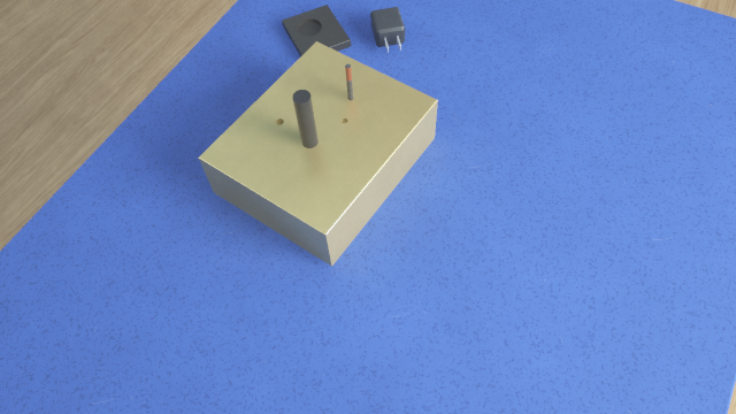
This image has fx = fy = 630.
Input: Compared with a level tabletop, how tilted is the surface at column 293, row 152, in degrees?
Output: roughly 0°
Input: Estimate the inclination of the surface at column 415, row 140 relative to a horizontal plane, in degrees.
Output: roughly 90°
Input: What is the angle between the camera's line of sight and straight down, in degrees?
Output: roughly 32°
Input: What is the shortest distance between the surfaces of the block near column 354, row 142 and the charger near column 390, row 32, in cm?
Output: roughly 6.0 centimeters
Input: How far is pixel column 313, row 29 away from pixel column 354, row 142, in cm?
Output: roughly 19.8 centimeters
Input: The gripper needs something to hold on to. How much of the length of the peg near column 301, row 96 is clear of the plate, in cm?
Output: roughly 5.4 centimeters
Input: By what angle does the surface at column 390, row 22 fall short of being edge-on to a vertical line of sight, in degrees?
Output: roughly 89°
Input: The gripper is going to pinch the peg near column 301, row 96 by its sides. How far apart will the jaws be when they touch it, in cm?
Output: roughly 1.4 centimeters
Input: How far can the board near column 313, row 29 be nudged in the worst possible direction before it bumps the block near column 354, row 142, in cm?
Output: roughly 3.0 centimeters
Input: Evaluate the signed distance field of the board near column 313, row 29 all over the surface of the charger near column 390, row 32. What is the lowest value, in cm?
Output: roughly 2.5 centimeters
